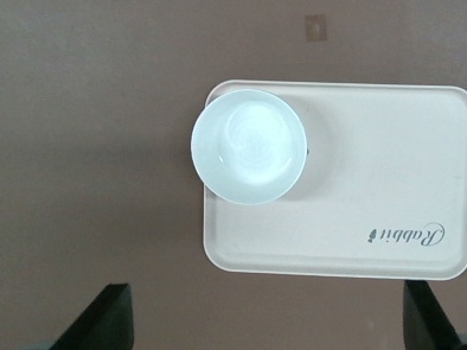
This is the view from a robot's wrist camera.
is the white bowl over 0.064 m wide
Reply YES or NO.
Answer: YES
Can you estimate how far the white bowl at pixel 249,146 is from the tray at pixel 381,201? Answer in a sentence.
Answer: A straight line from the tray at pixel 381,201 to the white bowl at pixel 249,146 would be 0.161 m long.
From the camera, how far is the white bowl? Tell me briefly.
Answer: The depth of the white bowl is 0.508 m.
